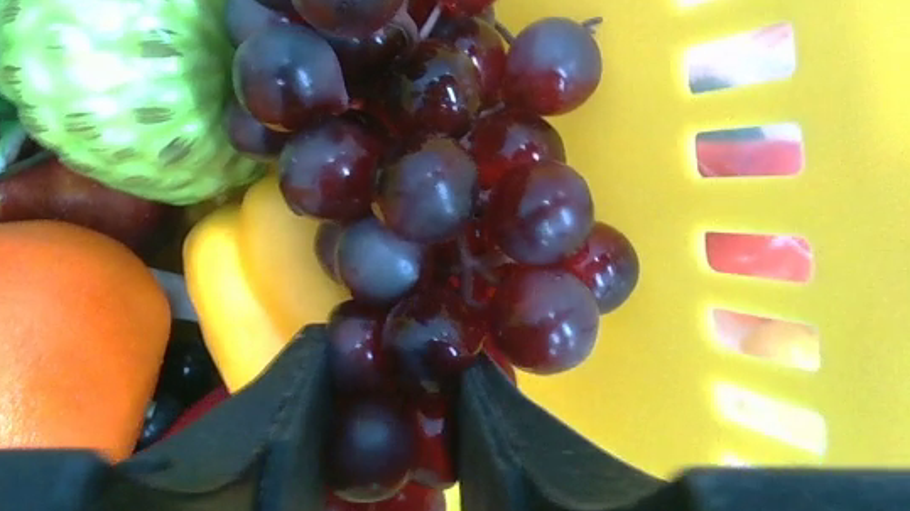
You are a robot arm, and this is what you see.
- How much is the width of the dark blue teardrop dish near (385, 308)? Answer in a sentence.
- This image doesn't seem to have a dark blue teardrop dish in it.
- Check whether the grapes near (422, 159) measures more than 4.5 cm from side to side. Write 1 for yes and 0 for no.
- 0
